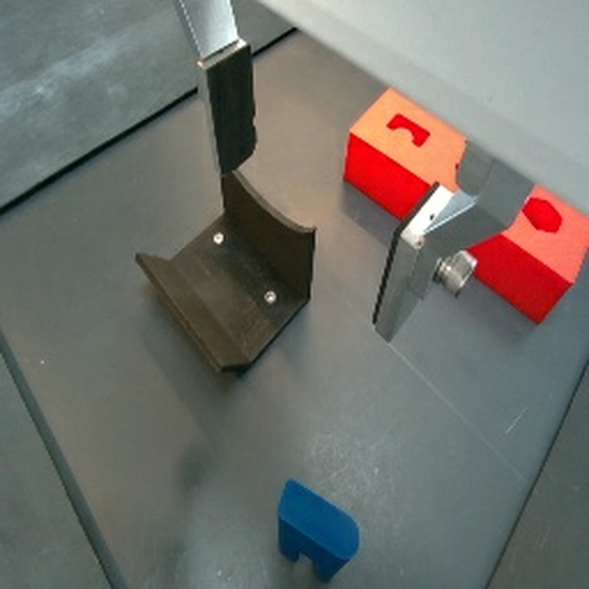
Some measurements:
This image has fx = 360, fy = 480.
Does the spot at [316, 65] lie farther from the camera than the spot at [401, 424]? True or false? true
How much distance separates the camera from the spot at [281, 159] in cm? approx. 43.4 cm
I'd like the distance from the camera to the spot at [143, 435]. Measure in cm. approx. 28.6 cm
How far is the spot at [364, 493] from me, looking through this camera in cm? approx. 27.0 cm
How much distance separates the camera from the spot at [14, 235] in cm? approx. 37.6 cm
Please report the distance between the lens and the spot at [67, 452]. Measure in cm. approx. 27.9 cm
